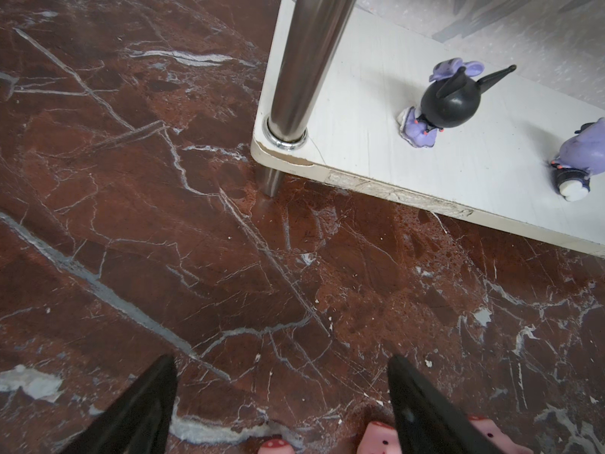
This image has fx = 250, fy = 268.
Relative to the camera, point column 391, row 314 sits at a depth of 217 mm.
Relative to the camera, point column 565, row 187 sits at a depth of 233 mm.
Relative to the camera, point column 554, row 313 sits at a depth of 278 mm.
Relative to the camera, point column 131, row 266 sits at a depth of 167 mm.
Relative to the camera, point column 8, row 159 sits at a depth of 166 mm.
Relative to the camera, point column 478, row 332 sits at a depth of 239 mm.
